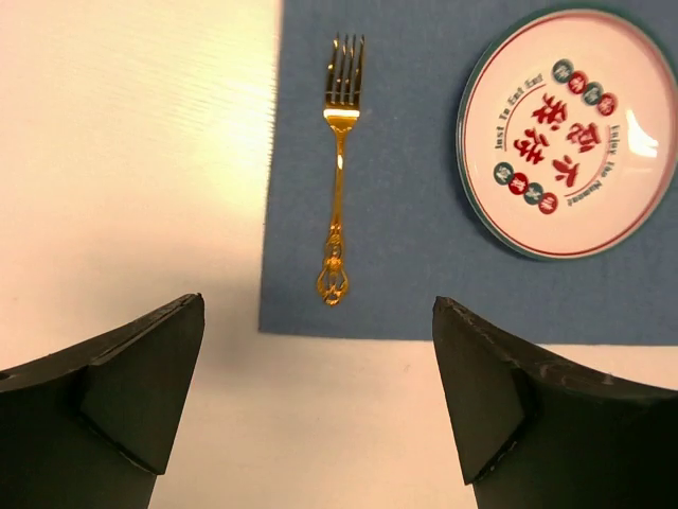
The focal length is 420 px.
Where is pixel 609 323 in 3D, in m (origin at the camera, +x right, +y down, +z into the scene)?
(0.258, 0.061, 0.381)

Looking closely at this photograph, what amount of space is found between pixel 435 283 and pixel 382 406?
0.117 metres

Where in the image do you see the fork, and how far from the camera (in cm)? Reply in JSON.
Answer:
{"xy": [340, 170], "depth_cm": 32.6}

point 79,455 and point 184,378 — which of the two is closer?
point 79,455

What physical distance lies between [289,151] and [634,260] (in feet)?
1.060

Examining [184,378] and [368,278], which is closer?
[184,378]

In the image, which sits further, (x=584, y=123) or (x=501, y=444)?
(x=584, y=123)

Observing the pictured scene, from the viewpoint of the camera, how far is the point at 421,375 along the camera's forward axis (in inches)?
14.35

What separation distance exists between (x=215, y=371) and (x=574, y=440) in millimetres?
313

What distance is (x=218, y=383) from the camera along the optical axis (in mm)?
341

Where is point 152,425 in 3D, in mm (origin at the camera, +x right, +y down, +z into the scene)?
(-47, 44, 109)

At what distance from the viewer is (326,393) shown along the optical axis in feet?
1.165

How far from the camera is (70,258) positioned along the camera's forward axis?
311 millimetres

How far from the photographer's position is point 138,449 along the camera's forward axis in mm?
101

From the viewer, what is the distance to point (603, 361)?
39.1 centimetres

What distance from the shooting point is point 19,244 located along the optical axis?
305 mm

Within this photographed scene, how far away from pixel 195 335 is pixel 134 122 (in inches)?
8.92

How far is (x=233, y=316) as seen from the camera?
1.098 feet
